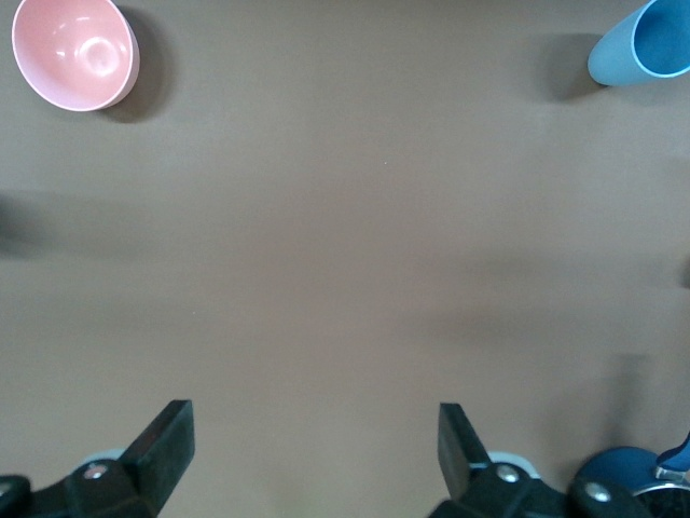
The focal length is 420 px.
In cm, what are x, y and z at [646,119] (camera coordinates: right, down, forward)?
(37.5, -17.7, 51.8)

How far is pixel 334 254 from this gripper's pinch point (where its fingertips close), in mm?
409

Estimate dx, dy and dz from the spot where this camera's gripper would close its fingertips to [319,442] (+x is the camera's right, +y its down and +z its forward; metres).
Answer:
(-0.032, 0.218, 0.470)

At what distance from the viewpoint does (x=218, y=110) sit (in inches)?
20.80

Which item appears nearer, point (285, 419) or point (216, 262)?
point (216, 262)

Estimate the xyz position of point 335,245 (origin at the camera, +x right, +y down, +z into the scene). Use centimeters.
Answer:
(-1.6, -2.0, 56.4)

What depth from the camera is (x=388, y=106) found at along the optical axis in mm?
523

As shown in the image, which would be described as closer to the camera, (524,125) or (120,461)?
(120,461)

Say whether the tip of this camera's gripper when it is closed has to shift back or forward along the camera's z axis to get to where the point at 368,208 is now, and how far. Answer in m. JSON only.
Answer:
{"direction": "forward", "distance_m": 0.388}

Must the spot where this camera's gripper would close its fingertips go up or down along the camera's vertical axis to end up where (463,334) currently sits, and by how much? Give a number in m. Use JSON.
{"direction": "down", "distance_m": 0.044}

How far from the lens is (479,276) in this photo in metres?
0.569

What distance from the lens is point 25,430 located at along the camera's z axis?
2.104 feet

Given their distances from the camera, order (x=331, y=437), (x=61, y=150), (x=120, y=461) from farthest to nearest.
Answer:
(x=331, y=437) → (x=61, y=150) → (x=120, y=461)

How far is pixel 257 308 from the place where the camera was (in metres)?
0.587

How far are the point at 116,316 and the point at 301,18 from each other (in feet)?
1.554

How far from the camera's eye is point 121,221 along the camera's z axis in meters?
0.564

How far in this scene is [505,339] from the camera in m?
0.589

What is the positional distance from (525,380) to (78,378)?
26.07 inches

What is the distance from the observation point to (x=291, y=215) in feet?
1.824

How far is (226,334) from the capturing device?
59.7cm

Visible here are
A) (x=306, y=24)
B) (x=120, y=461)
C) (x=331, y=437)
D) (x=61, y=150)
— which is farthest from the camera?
(x=331, y=437)

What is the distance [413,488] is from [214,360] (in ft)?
1.203

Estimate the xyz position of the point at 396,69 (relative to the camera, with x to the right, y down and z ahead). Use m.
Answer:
(0.060, -0.236, 0.513)

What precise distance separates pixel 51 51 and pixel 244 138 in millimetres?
243

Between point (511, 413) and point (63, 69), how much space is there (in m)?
0.755

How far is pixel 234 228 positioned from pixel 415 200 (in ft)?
0.802

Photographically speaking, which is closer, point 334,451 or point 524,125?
point 524,125
